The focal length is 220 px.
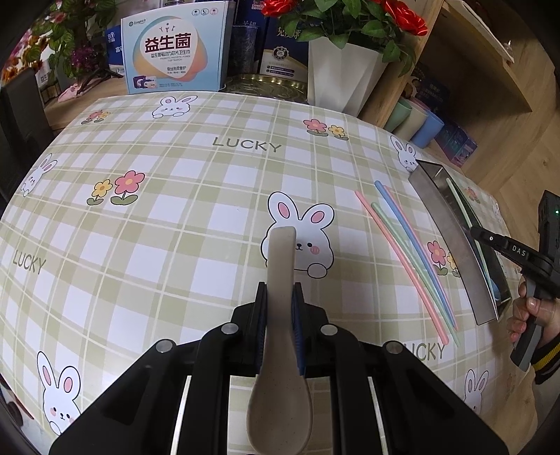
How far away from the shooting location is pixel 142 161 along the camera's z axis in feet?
0.747

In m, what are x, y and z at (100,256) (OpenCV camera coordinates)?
(-0.174, 0.023, 0.157)

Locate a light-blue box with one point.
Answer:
(172,46)

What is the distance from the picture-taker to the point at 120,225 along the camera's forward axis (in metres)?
0.179

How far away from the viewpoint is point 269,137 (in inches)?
11.57

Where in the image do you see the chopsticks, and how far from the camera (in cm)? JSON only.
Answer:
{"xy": [409, 253], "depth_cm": 22.7}

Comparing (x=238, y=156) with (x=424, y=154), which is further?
(x=424, y=154)

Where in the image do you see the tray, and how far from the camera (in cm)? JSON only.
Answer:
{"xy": [452, 238], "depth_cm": 24.4}

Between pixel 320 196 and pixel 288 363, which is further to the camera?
pixel 320 196

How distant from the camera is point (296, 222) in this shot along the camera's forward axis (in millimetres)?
221

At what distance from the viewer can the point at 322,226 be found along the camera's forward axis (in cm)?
22.5

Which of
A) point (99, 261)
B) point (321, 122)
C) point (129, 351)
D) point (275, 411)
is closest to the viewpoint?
point (275, 411)

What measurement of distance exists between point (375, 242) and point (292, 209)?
10.1 centimetres

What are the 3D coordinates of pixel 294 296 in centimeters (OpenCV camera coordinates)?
(0.9, 3.4, 11.1)

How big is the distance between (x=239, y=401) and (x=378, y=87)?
558 millimetres

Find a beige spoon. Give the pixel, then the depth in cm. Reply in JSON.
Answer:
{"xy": [280, 259], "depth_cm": 13.7}

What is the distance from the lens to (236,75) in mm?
471

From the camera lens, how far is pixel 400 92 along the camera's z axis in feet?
0.989

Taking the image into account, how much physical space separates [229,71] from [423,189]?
0.542 m

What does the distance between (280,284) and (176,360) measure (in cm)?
7.7

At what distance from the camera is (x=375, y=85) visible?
336mm
